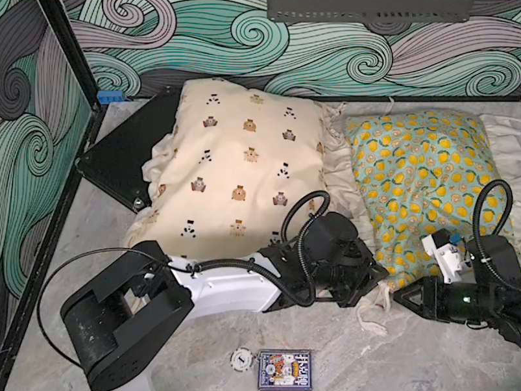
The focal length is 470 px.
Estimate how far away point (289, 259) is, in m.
0.705
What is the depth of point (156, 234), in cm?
84.9
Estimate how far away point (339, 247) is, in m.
0.682
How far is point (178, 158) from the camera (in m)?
0.933
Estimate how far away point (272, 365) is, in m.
0.801
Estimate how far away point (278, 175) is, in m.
0.950
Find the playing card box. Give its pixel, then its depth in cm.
(277, 369), 79.9 cm
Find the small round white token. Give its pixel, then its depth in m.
(241, 359), 0.824 m
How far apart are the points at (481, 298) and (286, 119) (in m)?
0.523
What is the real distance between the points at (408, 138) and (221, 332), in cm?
53.5
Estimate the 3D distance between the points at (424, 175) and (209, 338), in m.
0.523
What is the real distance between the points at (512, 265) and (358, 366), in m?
0.333
